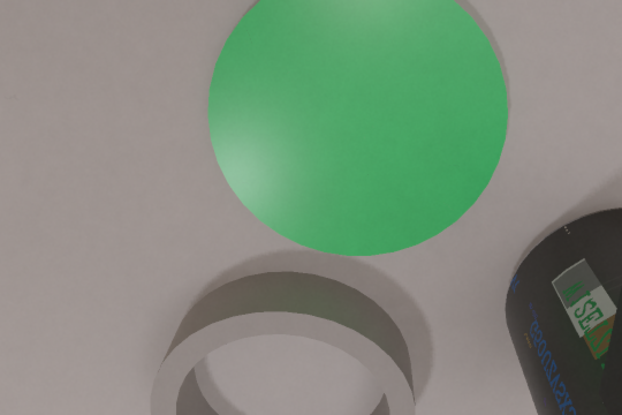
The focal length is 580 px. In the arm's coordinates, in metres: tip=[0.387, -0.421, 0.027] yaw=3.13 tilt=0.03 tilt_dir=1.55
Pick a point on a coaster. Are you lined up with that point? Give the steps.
Coaster: pixel (357, 119)
Where the gripper would land: (332, 112)
Offset right in the image ≈ 0.008 m
Offset up in the image ≈ -0.003 m
Image right, in the arm's axes = (cos(yaw), sin(yaw)) = (cos(3.13), sin(3.13)) = (-1.000, 0.012)
Image up, in the arm's axes = (-sin(yaw), cos(yaw)) = (-0.012, -1.000)
Move = offset right * image right + offset up * image up = 0.008 * (-1.000, 0.012) + (-0.003) * (-0.012, -1.000) = (-0.008, 0.003) m
Goal = tip + move = (0.387, -0.421) + (-0.008, 0.003) = (0.379, -0.418) m
Length of the move = sqrt((-0.008)^2 + 0.003^2) = 0.009 m
Lined up (within 0.02 m)? 0.009 < 0.02, so yes
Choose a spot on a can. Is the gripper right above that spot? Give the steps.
Can: pixel (584, 295)
Where the gripper would land: (332, 112)
Offset right in the image ≈ 0.072 m
Offset up in the image ≈ -0.042 m
Image right, in the arm's axes = (cos(yaw), sin(yaw)) = (cos(3.13), sin(3.13)) = (-1.000, 0.012)
Image up, in the arm's axes = (-sin(yaw), cos(yaw)) = (-0.012, -1.000)
Move = offset right * image right + offset up * image up = 0.072 * (-1.000, 0.012) + (-0.042) * (-0.012, -1.000) = (-0.071, 0.043) m
Goal = tip + move = (0.387, -0.421) + (-0.071, 0.043) = (0.316, -0.378) m
Length of the move = sqrt((-0.071)^2 + 0.043^2) = 0.083 m
Lined up (within 0.02 m)? 0.083 >= 0.02, so no
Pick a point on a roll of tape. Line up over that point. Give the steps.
Roll of tape: pixel (291, 315)
Where the gripper would land: (332, 112)
Offset right in the image ≈ -0.013 m
Offset up in the image ≈ -0.061 m
Image right, in the arm's axes = (cos(yaw), sin(yaw)) = (cos(3.13), sin(3.13)) = (-1.000, 0.012)
Image up, in the arm's axes = (-sin(yaw), cos(yaw)) = (-0.012, -1.000)
Move = offset right * image right + offset up * image up = -0.013 * (-1.000, 0.012) + (-0.061) * (-0.012, -1.000) = (0.014, 0.061) m
Goal = tip + move = (0.387, -0.421) + (0.014, 0.061) = (0.401, -0.360) m
Length of the move = sqrt(0.014^2 + 0.061^2) = 0.063 m
Lined up to begin with (within 0.02 m)? 0.063 >= 0.02, so no
